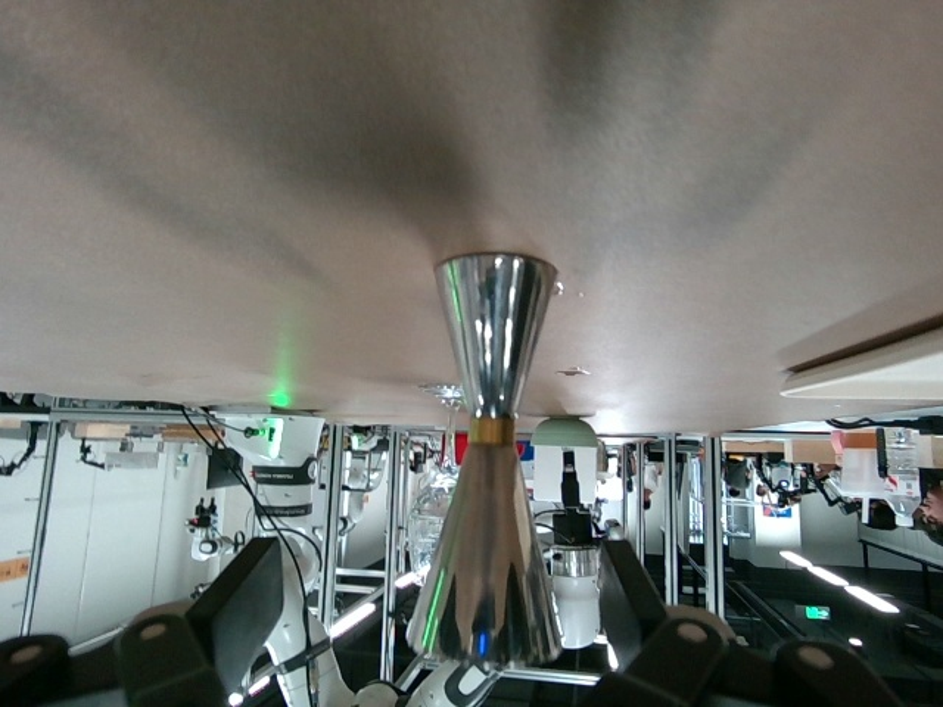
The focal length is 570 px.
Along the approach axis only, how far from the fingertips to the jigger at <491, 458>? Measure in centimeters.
1.4
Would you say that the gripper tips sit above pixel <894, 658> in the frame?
Yes
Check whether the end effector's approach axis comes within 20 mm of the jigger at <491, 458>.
No
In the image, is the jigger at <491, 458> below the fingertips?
No
